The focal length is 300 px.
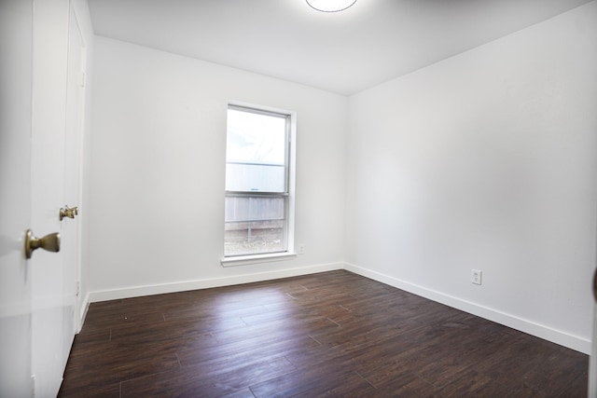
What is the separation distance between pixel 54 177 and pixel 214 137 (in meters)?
2.04

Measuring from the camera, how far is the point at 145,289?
9.80ft

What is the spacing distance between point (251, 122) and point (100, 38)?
164 centimetres

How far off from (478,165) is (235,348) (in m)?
2.54

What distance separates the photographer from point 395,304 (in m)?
2.97

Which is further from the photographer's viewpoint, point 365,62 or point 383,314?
point 365,62

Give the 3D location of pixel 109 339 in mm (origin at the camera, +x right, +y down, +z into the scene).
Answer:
(-1328, 990, 2119)

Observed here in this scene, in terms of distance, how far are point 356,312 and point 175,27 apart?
2970mm

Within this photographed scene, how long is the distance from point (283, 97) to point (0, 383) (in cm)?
356

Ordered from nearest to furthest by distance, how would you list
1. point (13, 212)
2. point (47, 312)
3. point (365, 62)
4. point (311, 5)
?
point (13, 212) → point (47, 312) → point (311, 5) → point (365, 62)

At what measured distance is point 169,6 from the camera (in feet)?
7.54

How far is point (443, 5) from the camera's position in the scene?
7.16 ft

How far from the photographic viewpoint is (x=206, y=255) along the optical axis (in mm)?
3309

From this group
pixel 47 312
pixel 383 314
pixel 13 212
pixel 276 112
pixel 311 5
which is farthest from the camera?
pixel 276 112

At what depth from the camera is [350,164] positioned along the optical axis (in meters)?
4.25

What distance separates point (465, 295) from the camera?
9.32 feet

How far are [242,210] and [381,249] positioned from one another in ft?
5.83

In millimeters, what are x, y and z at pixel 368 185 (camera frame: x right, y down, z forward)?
(920, -171, 3938)

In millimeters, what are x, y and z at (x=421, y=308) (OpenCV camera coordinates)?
(1165, 1045, 2863)

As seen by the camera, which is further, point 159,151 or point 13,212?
point 159,151

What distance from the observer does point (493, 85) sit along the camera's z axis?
2633 millimetres

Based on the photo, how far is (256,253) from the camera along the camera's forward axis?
148 inches

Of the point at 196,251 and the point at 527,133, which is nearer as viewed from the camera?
the point at 527,133
